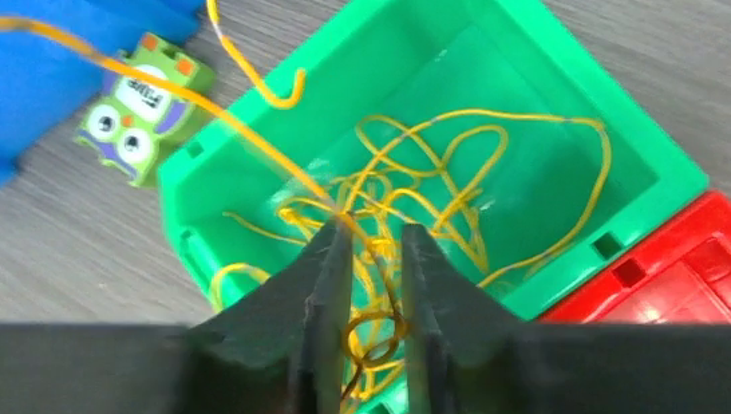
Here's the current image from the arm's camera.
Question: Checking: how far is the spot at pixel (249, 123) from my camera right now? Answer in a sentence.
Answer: The camera sees the spot at pixel (249, 123) at a depth of 20.8 cm.

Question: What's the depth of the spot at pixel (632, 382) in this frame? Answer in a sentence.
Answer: The range from the camera to the spot at pixel (632, 382) is 3.3 cm.

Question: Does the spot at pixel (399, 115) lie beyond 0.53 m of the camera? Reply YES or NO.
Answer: NO

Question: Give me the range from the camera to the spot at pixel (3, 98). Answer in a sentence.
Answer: Measured from the camera, the spot at pixel (3, 98) is 27.8 cm away.

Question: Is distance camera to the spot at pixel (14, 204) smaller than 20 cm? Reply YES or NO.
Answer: NO

